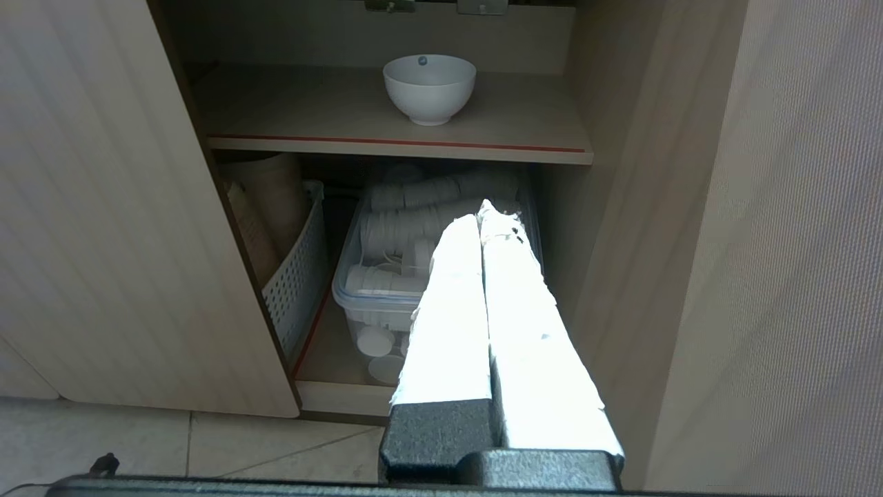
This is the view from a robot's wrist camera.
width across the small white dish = 108 millimeters
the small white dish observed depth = 516 millimeters
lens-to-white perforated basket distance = 758 millimeters
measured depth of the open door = 210 millimeters
